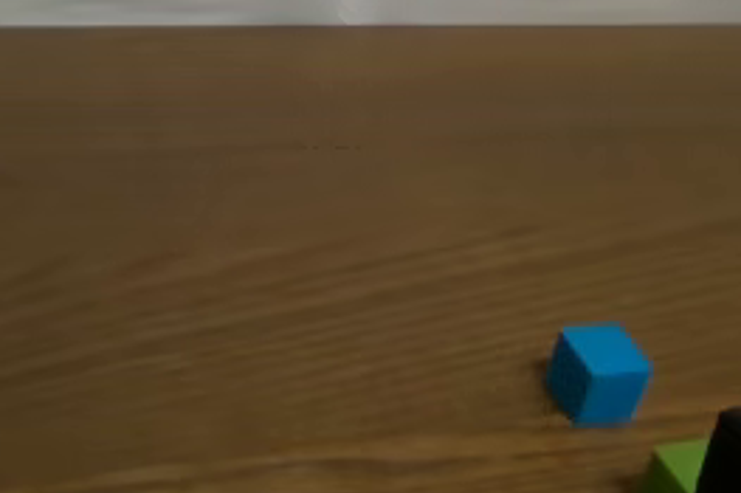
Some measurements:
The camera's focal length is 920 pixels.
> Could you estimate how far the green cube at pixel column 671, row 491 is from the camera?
30.9 cm
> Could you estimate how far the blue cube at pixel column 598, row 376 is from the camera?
34.7 cm
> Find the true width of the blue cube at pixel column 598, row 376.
4.1 cm
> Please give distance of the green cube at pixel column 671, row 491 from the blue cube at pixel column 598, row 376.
4.9 cm
